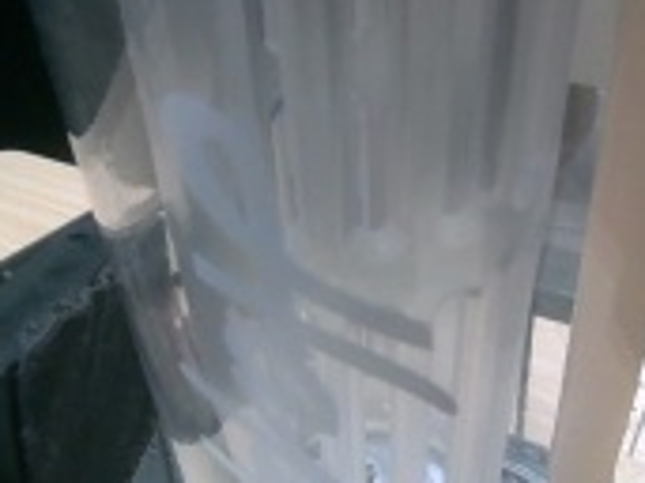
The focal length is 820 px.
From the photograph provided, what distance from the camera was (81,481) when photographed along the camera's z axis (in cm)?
8.0

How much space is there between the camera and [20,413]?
69 millimetres

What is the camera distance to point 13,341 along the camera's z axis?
0.236 feet

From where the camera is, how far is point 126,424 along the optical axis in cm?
8.9

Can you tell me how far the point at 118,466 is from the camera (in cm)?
8.8

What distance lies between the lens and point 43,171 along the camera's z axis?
1.875 feet
